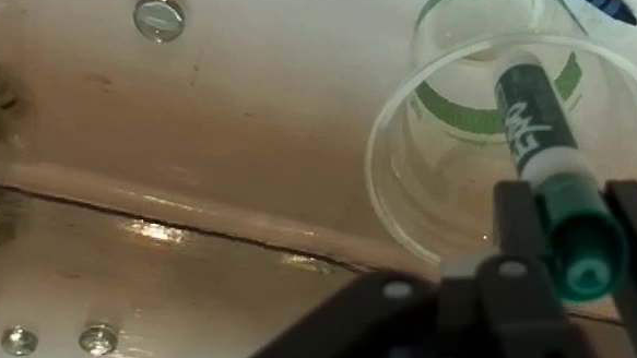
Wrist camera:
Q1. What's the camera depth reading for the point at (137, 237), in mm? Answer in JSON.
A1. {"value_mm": 420}

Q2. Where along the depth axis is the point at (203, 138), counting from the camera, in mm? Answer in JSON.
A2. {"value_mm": 377}

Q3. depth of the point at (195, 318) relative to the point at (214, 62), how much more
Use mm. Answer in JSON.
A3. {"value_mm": 107}

